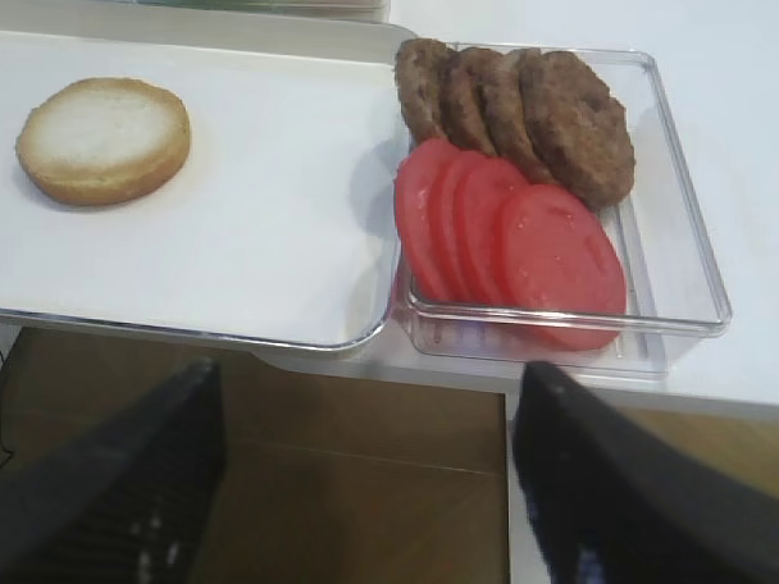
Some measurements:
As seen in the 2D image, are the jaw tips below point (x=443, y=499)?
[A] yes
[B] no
[B] no
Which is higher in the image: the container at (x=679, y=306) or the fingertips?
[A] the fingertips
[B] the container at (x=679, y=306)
[B] the container at (x=679, y=306)
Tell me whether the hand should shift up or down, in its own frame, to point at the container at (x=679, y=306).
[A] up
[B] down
[B] down
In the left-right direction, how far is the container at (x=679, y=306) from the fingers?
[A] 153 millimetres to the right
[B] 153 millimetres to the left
[A] 153 millimetres to the right
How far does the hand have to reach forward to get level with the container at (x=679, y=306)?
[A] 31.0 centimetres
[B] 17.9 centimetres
[B] 17.9 centimetres
